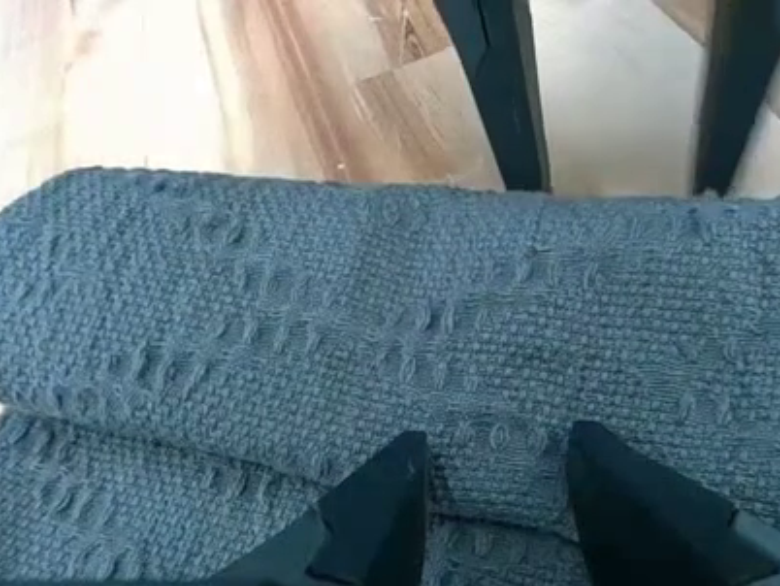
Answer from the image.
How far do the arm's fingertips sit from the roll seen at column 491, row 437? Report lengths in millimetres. Approx. 9mm.
